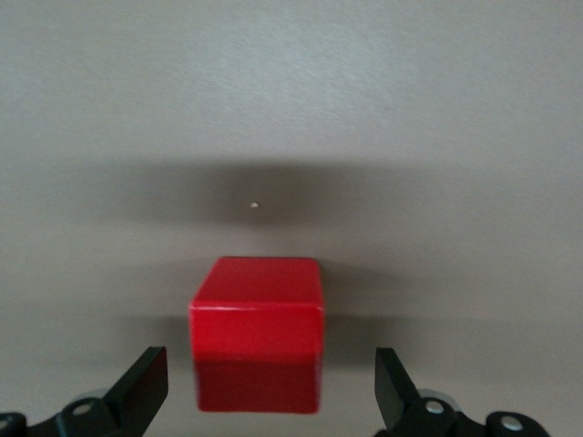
Question: Is the fingertip distance to the red block located at (258, 307) shorter than 3 inches? Answer yes or no.
Answer: Yes

